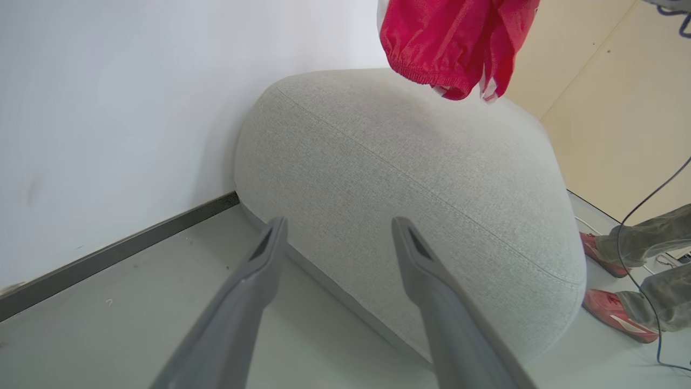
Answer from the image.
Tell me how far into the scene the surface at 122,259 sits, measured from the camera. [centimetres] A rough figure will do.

44 cm.

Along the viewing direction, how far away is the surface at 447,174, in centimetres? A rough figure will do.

33 cm.

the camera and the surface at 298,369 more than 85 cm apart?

No.

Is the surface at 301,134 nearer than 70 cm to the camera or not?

Yes.

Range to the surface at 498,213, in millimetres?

312 mm.

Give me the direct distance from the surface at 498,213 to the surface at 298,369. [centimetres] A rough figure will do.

38 cm.

